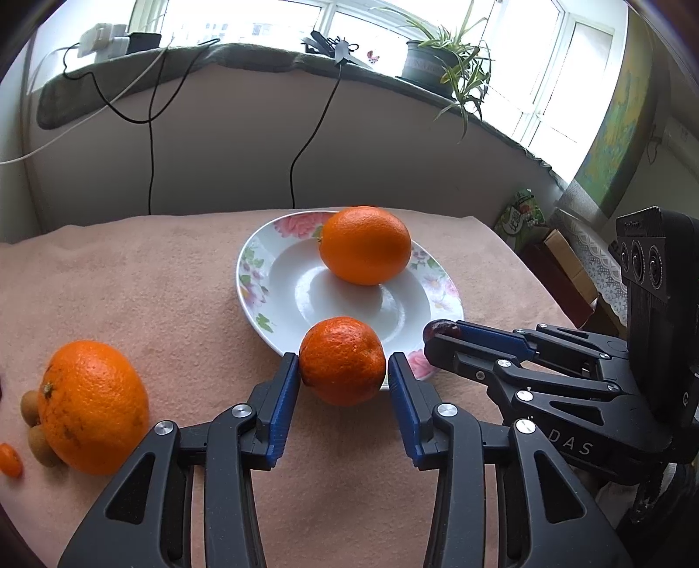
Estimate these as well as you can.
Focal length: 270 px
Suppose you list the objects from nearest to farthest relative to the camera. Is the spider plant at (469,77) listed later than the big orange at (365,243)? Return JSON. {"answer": "yes"}
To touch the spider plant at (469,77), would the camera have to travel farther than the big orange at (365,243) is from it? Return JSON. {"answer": "yes"}
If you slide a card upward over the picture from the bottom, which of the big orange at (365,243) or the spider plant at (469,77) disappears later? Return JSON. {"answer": "the spider plant"}
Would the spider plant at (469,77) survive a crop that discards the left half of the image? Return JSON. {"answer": "yes"}
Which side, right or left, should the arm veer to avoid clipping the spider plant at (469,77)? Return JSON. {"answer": "left"}
